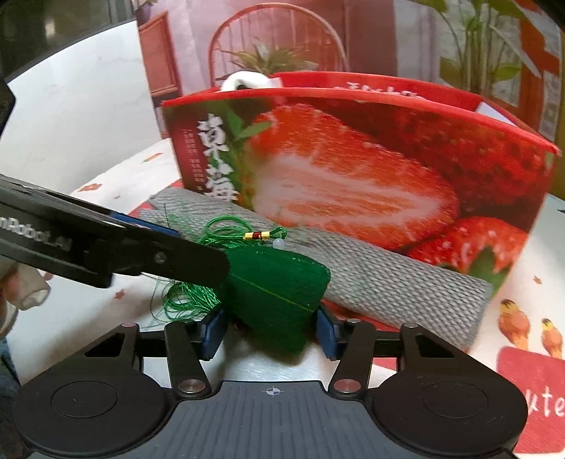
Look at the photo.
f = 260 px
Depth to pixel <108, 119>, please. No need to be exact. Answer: 91 centimeters
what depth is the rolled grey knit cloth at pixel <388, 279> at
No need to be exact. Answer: 15 centimeters
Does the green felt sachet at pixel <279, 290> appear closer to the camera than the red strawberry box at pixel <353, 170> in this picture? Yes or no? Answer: yes
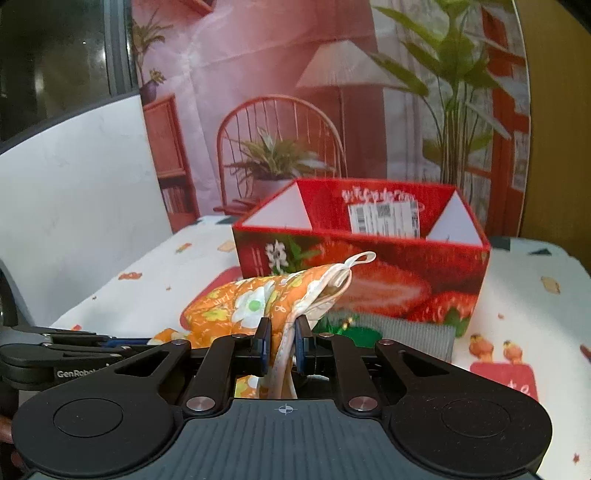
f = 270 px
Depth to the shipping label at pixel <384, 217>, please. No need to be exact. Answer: 48 centimeters
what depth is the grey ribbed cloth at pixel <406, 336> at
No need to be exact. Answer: 27 centimeters
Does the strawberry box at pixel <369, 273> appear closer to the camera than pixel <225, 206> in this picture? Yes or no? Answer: yes
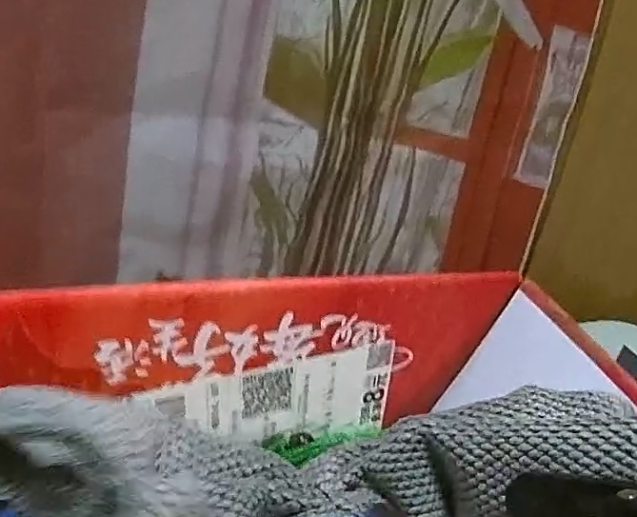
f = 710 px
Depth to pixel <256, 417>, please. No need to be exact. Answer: 32 centimeters
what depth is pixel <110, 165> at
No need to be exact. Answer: 49 centimeters
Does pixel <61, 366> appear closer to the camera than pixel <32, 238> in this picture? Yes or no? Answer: yes
